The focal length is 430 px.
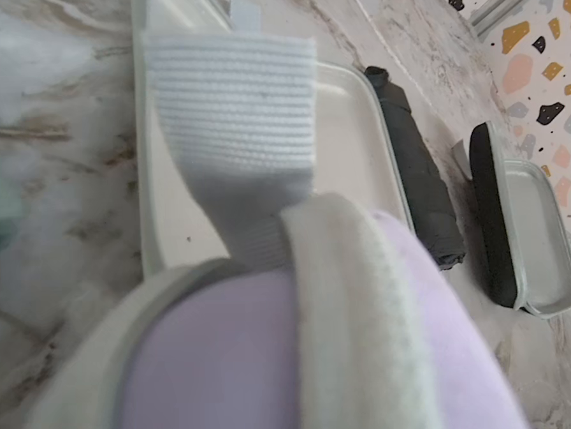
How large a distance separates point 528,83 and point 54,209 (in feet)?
2.53

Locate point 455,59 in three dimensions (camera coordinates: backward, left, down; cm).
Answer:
(-60.9, -24.3, -20.1)

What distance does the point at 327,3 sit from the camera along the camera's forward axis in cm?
40.7

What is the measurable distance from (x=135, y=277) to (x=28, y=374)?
0.05 meters

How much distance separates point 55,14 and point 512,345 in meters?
0.42

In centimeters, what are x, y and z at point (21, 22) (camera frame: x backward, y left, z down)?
(-20.8, 10.9, -7.4)

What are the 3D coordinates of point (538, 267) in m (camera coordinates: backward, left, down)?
(-0.446, -0.285, 0.056)

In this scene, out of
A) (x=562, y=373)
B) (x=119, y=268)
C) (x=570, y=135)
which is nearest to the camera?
(x=119, y=268)

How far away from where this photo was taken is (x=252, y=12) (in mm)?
318

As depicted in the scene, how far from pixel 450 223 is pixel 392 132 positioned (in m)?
0.08

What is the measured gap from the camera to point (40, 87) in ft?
0.66

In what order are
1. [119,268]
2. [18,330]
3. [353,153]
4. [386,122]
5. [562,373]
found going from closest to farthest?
[18,330] → [119,268] → [353,153] → [386,122] → [562,373]

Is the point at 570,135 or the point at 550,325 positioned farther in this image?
the point at 570,135

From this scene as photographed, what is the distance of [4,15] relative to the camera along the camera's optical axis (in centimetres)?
20.5

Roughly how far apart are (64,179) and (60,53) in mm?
59

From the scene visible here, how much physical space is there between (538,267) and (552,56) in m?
0.42

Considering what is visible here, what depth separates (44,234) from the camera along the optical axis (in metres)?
0.17

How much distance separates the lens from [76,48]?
0.720 ft

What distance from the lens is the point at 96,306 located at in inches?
6.83

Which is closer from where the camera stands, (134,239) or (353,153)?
(134,239)

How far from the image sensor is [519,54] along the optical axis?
29.08 inches

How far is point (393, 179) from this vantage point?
290 mm

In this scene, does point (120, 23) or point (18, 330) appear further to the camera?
point (120, 23)
